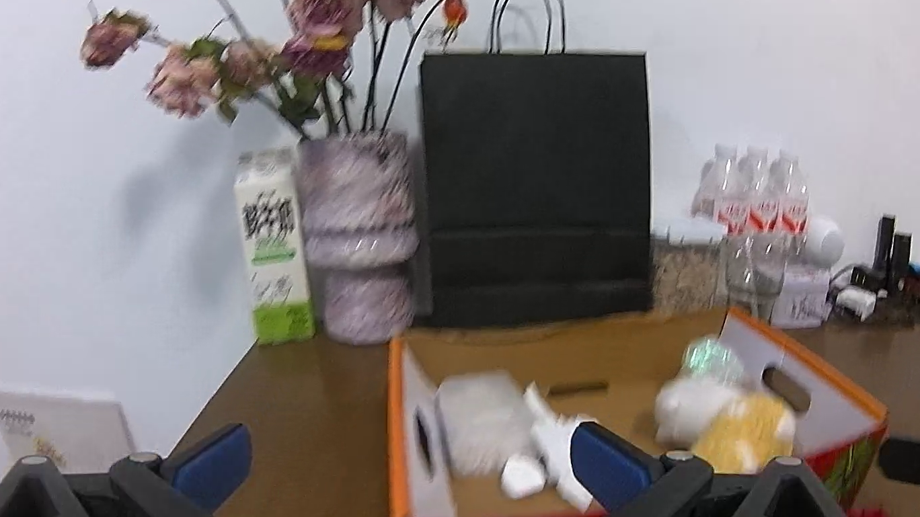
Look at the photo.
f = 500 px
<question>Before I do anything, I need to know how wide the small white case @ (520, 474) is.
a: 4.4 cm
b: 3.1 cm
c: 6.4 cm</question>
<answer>b</answer>
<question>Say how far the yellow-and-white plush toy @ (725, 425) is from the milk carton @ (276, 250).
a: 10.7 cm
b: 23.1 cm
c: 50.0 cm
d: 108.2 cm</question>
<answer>c</answer>
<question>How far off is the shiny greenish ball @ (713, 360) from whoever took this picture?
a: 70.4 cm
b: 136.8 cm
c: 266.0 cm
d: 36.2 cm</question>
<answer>d</answer>
